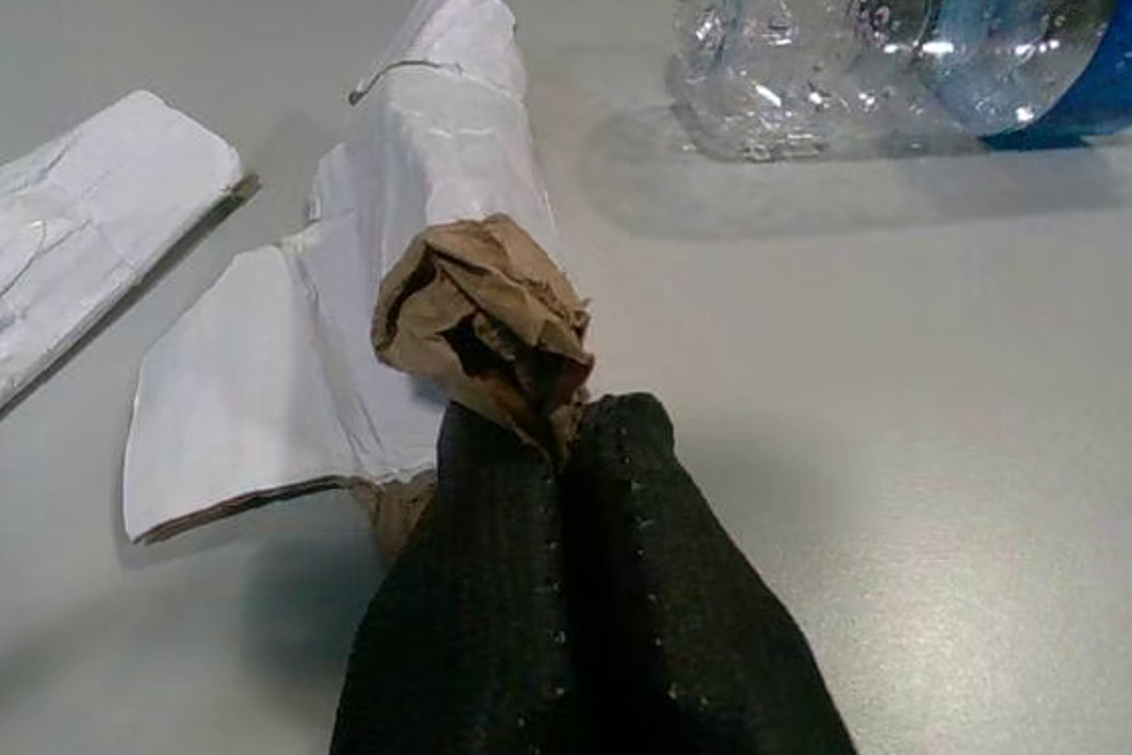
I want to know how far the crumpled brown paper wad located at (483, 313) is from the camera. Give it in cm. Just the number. 8.1
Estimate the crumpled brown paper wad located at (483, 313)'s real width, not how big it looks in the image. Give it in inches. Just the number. 0.9
